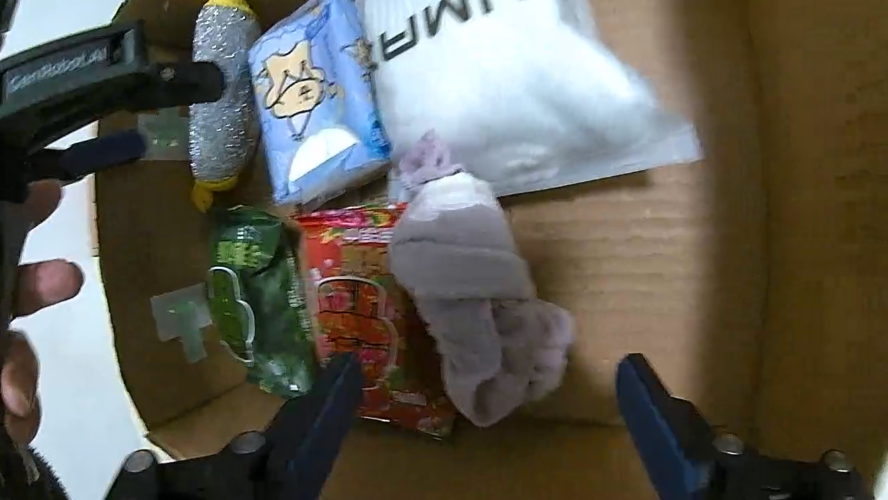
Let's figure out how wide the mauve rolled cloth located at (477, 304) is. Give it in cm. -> Something like 4.0 cm.
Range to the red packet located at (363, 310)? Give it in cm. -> 18.2 cm.
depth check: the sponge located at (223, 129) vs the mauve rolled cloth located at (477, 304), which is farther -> Probably the sponge.
